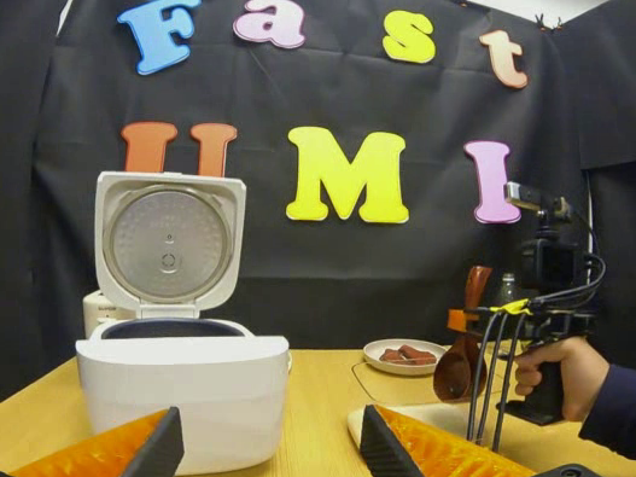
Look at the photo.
[request] I need to know if the rice cooker @ x=182, y=395 is closer than 0.2 m to the camera.
[reply] no
[request] Give me the depth of the spot at x=421, y=297. In metres, please.
[reply] 1.035 m
[request] Is it the case that the spot at x=555, y=301 is closer to the camera than the spot at x=249, y=16?
[reply] yes
[request] Please give distance of the spot at x=249, y=16 from the rice cooker @ x=182, y=395. In metres, please.
[reply] 1.146 m
[request] Can you tell if the spot at x=135, y=149 is more than 2 m away from the camera?
[reply] no
[request] Tell me how far into the scene the spot at x=36, y=295 sits, measured from the camera. In metres, please.
[reply] 0.836 m
